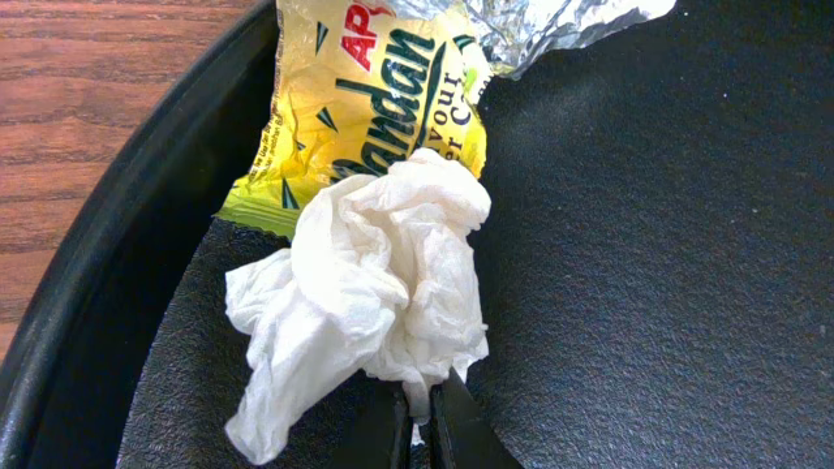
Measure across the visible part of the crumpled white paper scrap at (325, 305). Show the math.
Real span ≈ 5.1 cm
Edge pixels: (227, 305), (479, 307)
Span in the image = √((479 - 227)² + (307 - 305)²) = 252 px
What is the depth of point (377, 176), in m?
0.089
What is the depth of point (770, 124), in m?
0.127
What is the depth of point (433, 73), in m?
0.088
